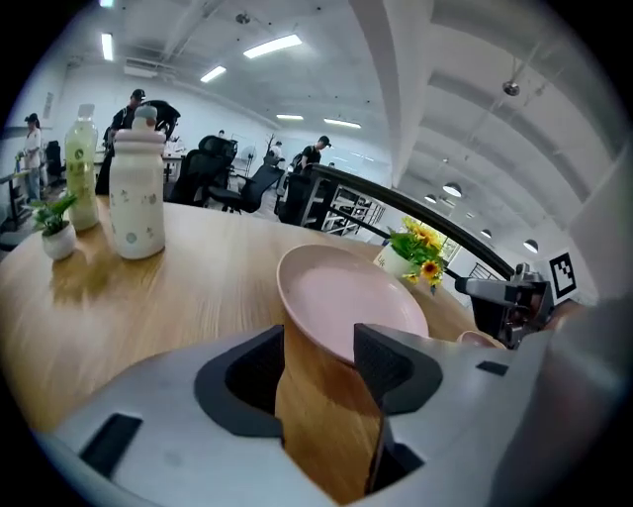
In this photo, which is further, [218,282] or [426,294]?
[426,294]

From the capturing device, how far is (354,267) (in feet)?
1.037

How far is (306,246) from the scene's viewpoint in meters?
0.273

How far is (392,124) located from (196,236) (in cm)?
264.7

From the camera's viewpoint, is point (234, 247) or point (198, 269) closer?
point (198, 269)

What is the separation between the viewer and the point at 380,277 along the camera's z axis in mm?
301

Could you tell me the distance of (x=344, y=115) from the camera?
3539 millimetres

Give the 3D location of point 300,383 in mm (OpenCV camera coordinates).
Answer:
(-17, 116, 107)

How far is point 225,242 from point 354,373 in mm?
285

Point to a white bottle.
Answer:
(136, 198)

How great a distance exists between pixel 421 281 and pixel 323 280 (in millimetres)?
398

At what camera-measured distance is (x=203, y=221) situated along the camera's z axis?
0.280 metres

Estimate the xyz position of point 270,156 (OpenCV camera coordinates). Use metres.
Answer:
(-0.659, -1.285, 1.751)

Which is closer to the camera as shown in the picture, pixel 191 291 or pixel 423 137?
pixel 191 291

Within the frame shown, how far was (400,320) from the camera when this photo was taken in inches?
8.70

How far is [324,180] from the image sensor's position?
0.940 metres

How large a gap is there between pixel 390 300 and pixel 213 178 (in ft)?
5.691

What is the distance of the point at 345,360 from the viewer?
116 mm
